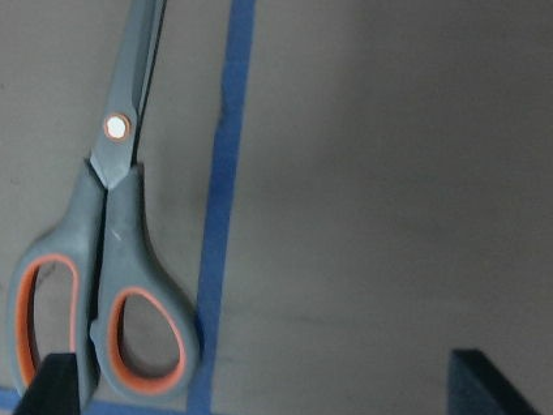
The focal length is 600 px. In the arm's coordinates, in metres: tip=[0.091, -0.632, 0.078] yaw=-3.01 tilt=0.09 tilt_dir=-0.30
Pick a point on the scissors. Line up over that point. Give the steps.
Scissors: pixel (99, 238)
Going straight down, the gripper lands at: (260, 276)
Offset right in the image ≈ -0.065 m
Offset up in the image ≈ 0.016 m
Image right, in the arm's axes = (cos(yaw), sin(yaw)) = (cos(-3.01), sin(-3.01)) = (-0.991, -0.131)
Image up, in the arm's axes = (-sin(yaw), cos(yaw)) = (0.131, -0.991)
Move = offset right · image right + offset up · image up = -0.065 · (-0.991, -0.131) + 0.016 · (0.131, -0.991) = (0.067, -0.007) m
Target = tip + move = (0.091, -0.632) + (0.067, -0.007) = (0.158, -0.639) m
Length of the move = √(0.067² + (-0.007)²) = 0.067 m
Lined up before moving (within 0.02 m)? 0.067 ≥ 0.02, so no
